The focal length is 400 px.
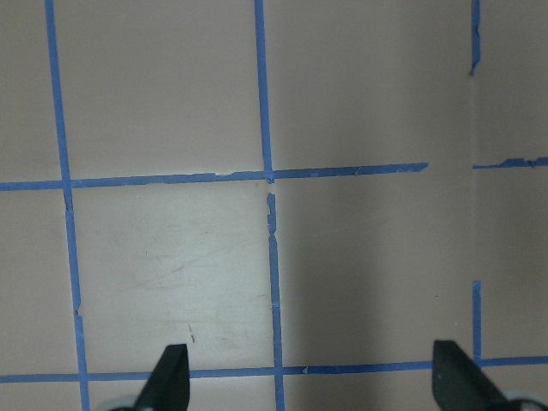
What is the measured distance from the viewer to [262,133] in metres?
0.46

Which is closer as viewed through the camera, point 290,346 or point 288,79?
point 288,79

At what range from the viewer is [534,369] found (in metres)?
0.48

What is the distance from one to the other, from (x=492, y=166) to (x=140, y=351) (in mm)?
477

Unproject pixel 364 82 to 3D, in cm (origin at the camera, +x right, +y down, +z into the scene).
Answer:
(10.4, -14.2, 45.6)

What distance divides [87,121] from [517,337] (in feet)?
1.89

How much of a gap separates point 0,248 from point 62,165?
12.9 centimetres

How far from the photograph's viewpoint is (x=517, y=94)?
0.45m

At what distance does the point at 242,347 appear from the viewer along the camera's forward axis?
1.602 ft

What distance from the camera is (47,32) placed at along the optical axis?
0.46m

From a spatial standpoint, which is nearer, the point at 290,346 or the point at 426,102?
the point at 426,102

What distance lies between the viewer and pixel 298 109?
1.510 ft

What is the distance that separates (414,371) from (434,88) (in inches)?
13.38

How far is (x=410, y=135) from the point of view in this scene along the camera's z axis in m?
0.46

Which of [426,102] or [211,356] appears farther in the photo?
[211,356]

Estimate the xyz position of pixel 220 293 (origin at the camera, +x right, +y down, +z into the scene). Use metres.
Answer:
(-0.064, 0.107, 0.482)

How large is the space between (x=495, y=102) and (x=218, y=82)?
0.32m

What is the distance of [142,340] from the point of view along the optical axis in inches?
19.27

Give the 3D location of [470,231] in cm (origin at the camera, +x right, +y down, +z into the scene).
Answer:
(23.3, 3.1, 47.0)

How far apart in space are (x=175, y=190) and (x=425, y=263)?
311 millimetres

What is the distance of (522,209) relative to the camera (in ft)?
1.53
